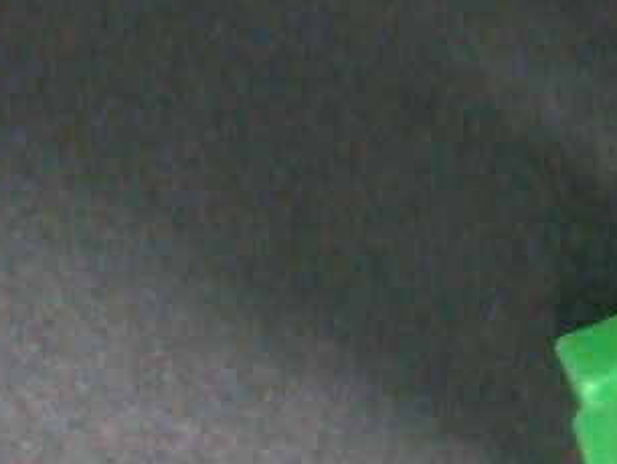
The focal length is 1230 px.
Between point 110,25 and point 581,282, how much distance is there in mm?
75

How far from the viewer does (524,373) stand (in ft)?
0.55

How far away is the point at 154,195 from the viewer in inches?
6.88

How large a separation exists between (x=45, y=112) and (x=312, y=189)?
39 mm

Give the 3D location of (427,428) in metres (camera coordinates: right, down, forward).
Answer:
(0.017, 0.027, 0.170)

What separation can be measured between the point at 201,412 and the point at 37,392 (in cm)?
2.3

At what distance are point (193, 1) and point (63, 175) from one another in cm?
3.0

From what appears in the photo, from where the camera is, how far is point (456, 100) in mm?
169

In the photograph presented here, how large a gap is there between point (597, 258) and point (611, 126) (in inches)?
0.72

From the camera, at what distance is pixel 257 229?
0.568 ft

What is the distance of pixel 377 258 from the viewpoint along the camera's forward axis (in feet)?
0.56

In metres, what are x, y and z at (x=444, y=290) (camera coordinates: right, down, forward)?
(0.019, 0.008, 0.170)

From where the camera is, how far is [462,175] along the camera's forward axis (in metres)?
0.17

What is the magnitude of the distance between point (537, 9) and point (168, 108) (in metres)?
0.05

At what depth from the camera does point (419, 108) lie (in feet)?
0.56

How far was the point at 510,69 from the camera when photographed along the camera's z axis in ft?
0.55

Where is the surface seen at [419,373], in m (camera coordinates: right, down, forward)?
(0.015, 0.020, 0.170)

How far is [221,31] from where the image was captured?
0.568ft
